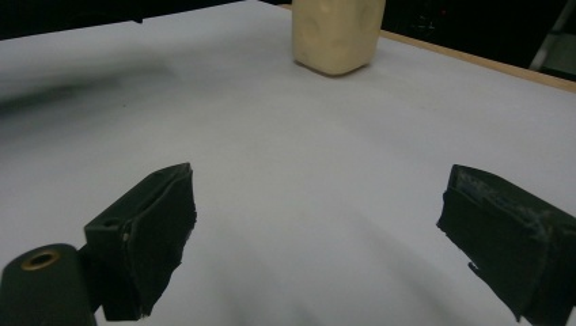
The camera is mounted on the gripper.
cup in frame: True.
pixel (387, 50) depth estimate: 41 centimetres.
